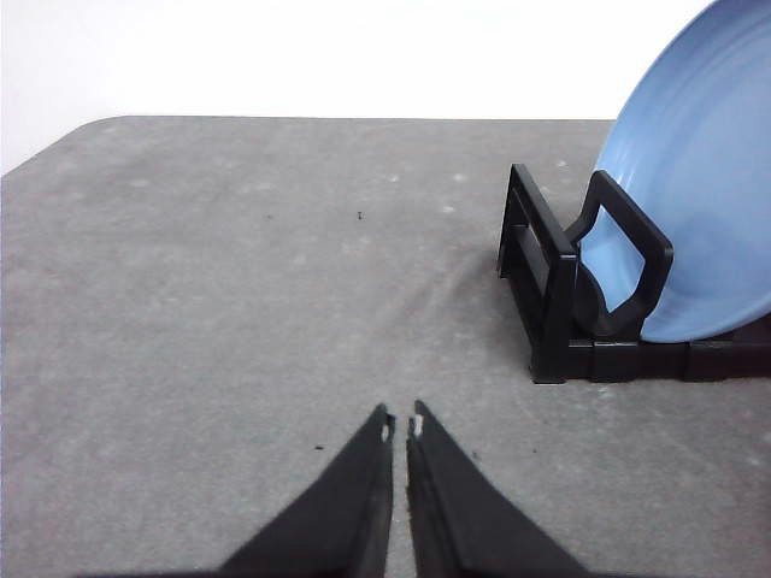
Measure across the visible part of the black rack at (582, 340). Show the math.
Actual size ≈ 9.6 cm
Edge pixels: (634, 202), (634, 378)
Size in the image = 378 - 202 = 176 px
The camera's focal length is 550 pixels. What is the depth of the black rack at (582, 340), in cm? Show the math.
Distance = focal length × actual size / size in the image = 550 × 9.6 / 176 = 30.0 cm
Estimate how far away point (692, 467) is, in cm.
25.1
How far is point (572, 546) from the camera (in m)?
0.219
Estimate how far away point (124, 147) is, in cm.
61.6
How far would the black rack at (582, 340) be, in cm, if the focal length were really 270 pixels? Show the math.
Distance = focal length × actual size / size in the image = 270 × 9.6 / 176 = 14.7 cm
